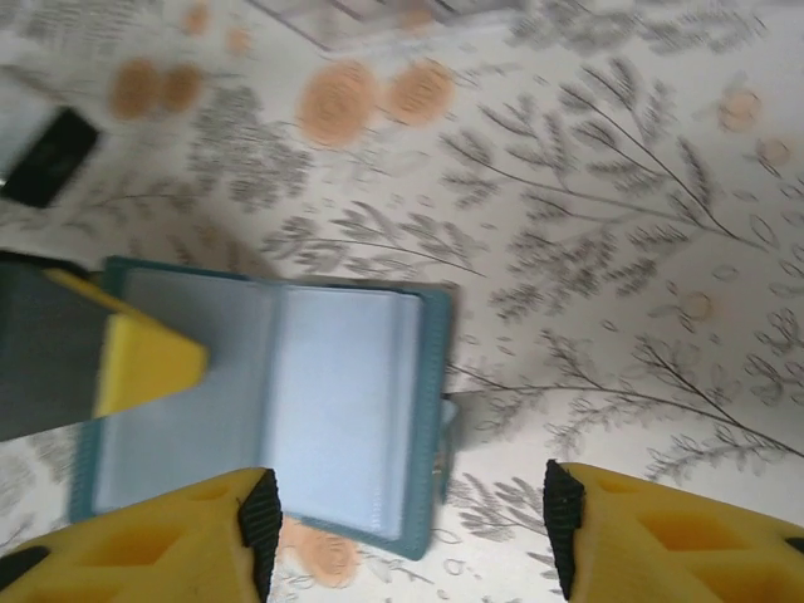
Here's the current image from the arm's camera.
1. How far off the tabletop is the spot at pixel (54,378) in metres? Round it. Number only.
0.09
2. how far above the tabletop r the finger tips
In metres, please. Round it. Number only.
0.10
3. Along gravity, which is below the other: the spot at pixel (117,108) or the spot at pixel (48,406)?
spot at pixel (117,108)
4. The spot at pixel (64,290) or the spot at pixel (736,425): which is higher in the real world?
spot at pixel (64,290)
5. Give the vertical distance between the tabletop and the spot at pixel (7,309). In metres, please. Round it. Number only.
0.10
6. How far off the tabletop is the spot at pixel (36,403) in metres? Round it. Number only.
0.09
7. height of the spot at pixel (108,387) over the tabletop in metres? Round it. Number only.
0.08
